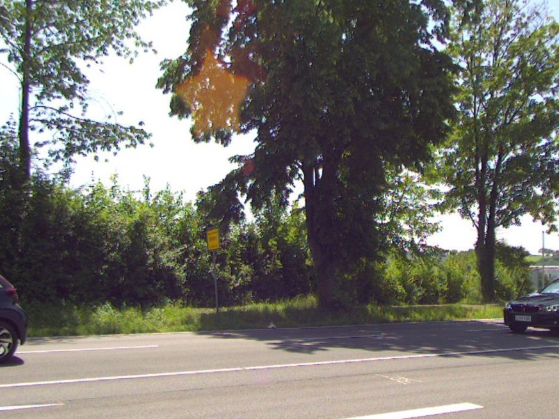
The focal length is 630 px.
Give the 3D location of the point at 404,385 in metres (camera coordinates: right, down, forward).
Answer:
(1.57, 2.13, 7.87)

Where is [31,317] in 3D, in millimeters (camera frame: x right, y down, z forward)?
(-3869, 1606, 9543)

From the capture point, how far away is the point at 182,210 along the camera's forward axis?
25.1 meters

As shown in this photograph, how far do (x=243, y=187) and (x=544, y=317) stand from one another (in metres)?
10.7

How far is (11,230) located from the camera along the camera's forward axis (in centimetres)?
2017

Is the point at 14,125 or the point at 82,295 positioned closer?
the point at 82,295

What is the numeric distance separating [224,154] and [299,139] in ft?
13.5

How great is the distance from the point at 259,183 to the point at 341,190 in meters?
3.13

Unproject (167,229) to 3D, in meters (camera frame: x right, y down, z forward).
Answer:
(-4.54, 0.81, 25.23)

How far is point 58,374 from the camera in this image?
8084mm

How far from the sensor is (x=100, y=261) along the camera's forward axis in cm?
2124

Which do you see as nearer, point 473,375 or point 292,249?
point 473,375

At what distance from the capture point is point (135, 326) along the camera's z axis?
1663cm

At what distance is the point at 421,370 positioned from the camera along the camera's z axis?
9.06 meters

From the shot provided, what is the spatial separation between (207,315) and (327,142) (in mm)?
6915

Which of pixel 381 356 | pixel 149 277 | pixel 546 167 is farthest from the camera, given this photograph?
pixel 546 167

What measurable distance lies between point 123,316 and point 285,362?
10923 mm

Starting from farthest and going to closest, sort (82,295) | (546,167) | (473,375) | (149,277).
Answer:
1. (546,167)
2. (149,277)
3. (82,295)
4. (473,375)

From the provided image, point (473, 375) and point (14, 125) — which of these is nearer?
point (473, 375)

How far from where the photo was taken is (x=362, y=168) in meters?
23.3

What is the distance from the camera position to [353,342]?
12.3 metres

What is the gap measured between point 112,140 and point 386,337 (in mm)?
10321

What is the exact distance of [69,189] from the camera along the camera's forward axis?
851 inches
